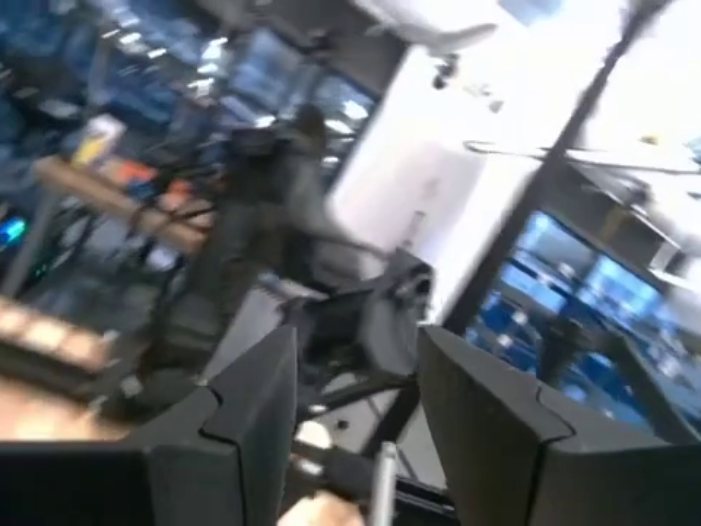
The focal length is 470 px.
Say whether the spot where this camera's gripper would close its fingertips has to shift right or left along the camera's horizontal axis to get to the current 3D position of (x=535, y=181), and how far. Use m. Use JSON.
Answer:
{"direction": "right", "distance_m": 0.257}

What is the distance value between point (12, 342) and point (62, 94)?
383.1cm

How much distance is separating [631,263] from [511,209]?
16.925ft

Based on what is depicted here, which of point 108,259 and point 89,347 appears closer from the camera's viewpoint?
point 89,347

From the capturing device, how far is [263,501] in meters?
0.071

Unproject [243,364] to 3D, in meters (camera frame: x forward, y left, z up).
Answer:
(0.082, 0.019, -0.018)

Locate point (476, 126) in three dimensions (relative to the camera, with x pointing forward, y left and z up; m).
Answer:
(4.444, -1.152, 1.256)

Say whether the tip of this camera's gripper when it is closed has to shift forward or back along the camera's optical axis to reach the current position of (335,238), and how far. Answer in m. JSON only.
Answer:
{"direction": "forward", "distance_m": 0.342}

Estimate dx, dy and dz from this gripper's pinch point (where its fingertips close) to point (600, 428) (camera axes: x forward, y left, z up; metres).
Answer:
(-0.046, -0.030, -0.002)

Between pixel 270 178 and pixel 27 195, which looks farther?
pixel 27 195

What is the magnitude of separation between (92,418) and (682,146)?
3.021m

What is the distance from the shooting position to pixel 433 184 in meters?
4.535

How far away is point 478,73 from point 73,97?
338.6cm

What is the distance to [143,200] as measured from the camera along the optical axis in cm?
183.3

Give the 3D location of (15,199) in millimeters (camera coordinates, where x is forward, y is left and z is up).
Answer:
(2149, 1610, 306)

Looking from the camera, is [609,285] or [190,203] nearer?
[190,203]

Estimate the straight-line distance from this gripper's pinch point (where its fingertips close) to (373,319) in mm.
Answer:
255

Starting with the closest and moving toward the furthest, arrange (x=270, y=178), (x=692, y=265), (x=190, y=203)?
1. (x=270, y=178)
2. (x=190, y=203)
3. (x=692, y=265)

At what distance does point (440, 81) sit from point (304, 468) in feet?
14.788

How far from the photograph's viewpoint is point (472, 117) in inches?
176.13

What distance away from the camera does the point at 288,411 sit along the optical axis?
0.293ft

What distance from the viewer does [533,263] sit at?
5.082 m

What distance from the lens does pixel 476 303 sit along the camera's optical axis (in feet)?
2.320

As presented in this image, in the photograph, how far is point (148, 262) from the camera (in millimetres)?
3111

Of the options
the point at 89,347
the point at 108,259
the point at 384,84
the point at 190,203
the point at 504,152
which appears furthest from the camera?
the point at 384,84

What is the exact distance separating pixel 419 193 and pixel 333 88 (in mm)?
1308

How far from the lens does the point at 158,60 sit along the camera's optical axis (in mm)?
3864
